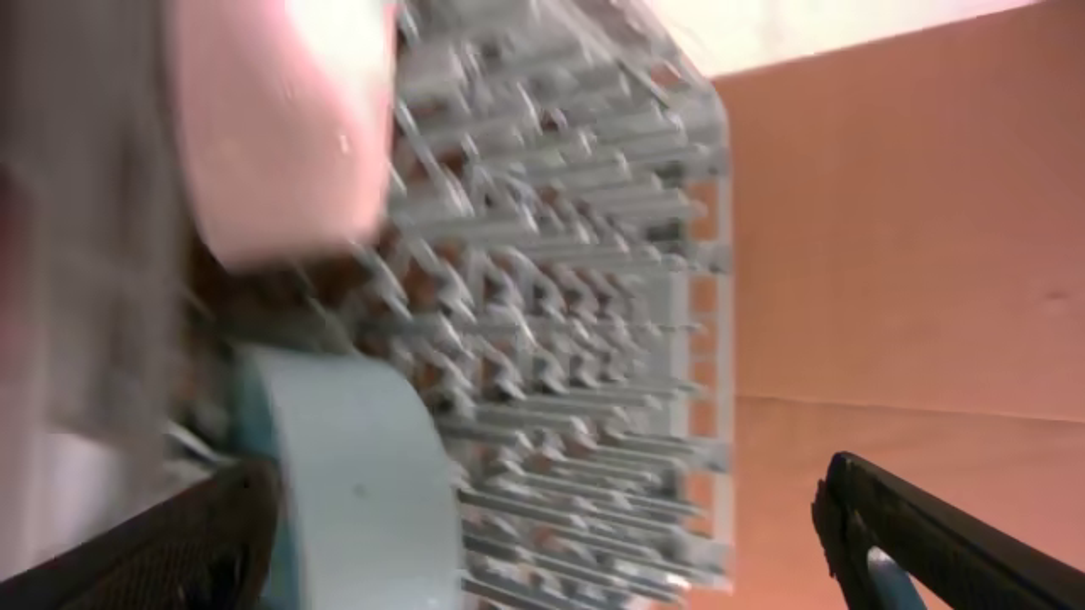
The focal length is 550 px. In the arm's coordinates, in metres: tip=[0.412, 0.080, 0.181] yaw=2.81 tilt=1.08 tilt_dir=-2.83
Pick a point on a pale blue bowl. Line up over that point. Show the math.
Pale blue bowl: pixel (355, 492)
Where the gripper would land: (301, 464)
Gap right in the picture ≈ 0.013 m
Gap up in the picture ≈ -0.008 m
Picture right, in the arm's axes = (cos(yaw), sin(yaw)) = (cos(2.81), sin(2.81)) = (-0.946, 0.326)
Picture up, in the arm's axes = (-sin(yaw), cos(yaw)) = (-0.326, -0.946)
Move = gap right × picture right + gap up × picture up = 0.013 × (-0.946, 0.326) + (-0.008) × (-0.326, -0.946) = (-0.010, 0.012) m
New position = tip + move = (0.412, 0.080) + (-0.010, 0.012) = (0.402, 0.092) m
Distance to move = √((-0.010)² + 0.012²) = 0.016 m
Already lined up (within 0.02 m)? 0.016 < 0.02, so yes
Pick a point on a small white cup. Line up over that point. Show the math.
Small white cup: pixel (270, 117)
Where the gripper would land: (301, 464)
Gap right in the picture ≈ -0.011 m
Gap up in the picture ≈ 0.086 m
Picture right, in the arm's axes = (cos(yaw), sin(yaw)) = (cos(2.81), sin(2.81)) = (-0.946, 0.326)
Picture up, in the arm's axes = (-sin(yaw), cos(yaw)) = (-0.326, -0.946)
Move = gap right × picture right + gap up × picture up = -0.011 × (-0.946, 0.326) + 0.086 × (-0.326, -0.946) = (-0.018, -0.085) m
New position = tip + move = (0.412, 0.080) + (-0.018, -0.085) = (0.394, -0.005) m
Distance to move = √((-0.018)² + (-0.085)²) = 0.087 m
Already lined up (within 0.02 m)? 0.087 ≥ 0.02, so no
